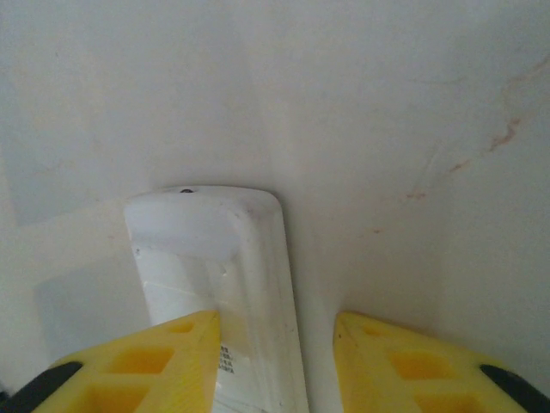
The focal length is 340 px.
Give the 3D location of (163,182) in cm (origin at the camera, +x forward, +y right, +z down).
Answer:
(11.4, -3.7, -0.8)

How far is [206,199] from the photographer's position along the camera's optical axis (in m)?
0.086

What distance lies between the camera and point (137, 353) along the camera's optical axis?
0.235ft

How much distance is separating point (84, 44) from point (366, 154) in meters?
0.105

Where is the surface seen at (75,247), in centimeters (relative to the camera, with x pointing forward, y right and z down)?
(16.8, -9.9, 2.0)

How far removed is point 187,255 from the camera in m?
0.091

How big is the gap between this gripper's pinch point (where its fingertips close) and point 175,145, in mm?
62

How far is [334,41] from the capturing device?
7.0cm

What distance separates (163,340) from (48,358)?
9.71 inches

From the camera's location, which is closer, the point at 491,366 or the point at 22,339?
the point at 491,366

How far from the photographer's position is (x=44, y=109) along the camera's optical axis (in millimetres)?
144

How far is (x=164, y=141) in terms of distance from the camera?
0.352ft

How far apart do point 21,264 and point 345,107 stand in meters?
0.243

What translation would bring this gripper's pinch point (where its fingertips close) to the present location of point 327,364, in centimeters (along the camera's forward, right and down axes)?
(0.3, 1.4, 1.2)

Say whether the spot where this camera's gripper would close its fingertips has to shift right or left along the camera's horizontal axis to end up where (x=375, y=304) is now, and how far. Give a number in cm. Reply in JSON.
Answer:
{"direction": "right", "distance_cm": 2.4}

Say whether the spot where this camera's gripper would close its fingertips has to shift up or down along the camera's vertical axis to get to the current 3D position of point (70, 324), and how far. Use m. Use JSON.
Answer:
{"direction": "down", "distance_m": 0.039}

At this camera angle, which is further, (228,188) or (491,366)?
(228,188)

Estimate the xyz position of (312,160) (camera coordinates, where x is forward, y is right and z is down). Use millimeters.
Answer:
(80, 9, -11)

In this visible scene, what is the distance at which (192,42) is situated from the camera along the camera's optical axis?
9.0 cm

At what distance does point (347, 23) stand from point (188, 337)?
74 millimetres

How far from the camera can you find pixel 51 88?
13.6 cm

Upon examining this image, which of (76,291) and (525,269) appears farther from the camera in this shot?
(76,291)

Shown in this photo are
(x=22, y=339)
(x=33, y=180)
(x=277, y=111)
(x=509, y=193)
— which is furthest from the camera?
(x=22, y=339)

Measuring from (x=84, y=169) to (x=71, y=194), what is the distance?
0.021m

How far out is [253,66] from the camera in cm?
8.2

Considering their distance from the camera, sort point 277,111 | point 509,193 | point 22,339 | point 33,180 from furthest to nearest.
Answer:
point 22,339
point 33,180
point 277,111
point 509,193
